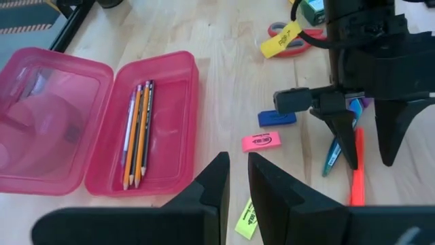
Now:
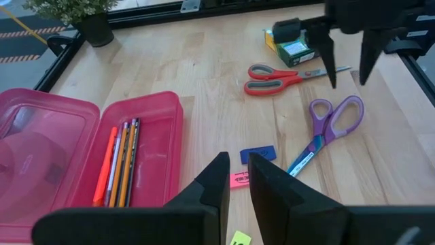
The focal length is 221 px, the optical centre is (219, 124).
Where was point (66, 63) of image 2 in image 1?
[78, 25]
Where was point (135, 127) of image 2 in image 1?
[149, 89]
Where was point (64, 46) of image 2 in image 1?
[74, 8]
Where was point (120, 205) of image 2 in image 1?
[137, 165]
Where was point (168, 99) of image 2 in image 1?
[183, 59]
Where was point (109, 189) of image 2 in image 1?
[125, 150]
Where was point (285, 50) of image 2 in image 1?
[310, 5]
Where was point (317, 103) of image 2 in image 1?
hidden
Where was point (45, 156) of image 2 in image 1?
[63, 117]
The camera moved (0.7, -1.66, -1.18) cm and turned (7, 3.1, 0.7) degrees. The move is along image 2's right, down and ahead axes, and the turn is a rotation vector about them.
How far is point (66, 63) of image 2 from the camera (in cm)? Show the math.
In image 1: (78, 25)
Lens distortion: small
With the camera's turn undone = (78, 25) rotated by (-7, -3.1, -0.7) degrees = (67, 55)
Parallax in y = 55 - 63 = -8 px, too small to triangulate
Depth by eye ≈ 54.9 cm
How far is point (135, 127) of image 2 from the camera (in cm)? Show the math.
In image 1: (149, 89)
Lens distortion: small
With the camera's turn undone = (149, 89) rotated by (-7, -3.1, -0.7) degrees = (136, 117)
Parallax in y = 117 - 127 = -10 px
Pixels from centre = 117 - 124 = -7 px
Depth = (focal length × move down - pixels from centre × move ahead) / parallax = (221 × (-1.66) - (-7) × (-1.18)) / (-10) = (-366.86 - 8.26) / (-10) = -375.12 / (-10) = 37.5 cm
